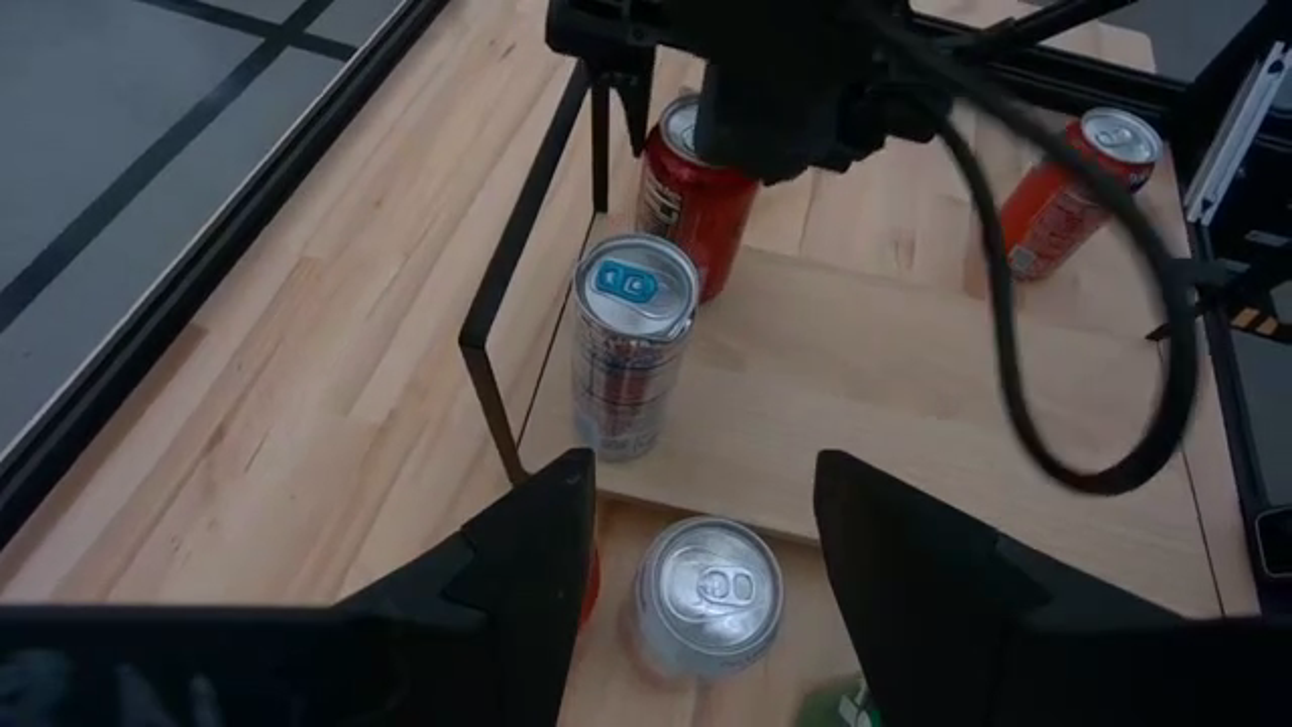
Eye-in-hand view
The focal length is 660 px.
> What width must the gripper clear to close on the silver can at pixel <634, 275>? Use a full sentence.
A grasp on the silver can at pixel <634, 275> requires a jaw opening of about 49 mm.
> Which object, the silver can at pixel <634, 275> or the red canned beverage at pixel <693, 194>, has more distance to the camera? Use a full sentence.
Out of the silver can at pixel <634, 275> and the red canned beverage at pixel <693, 194>, the one further from the camera is the red canned beverage.
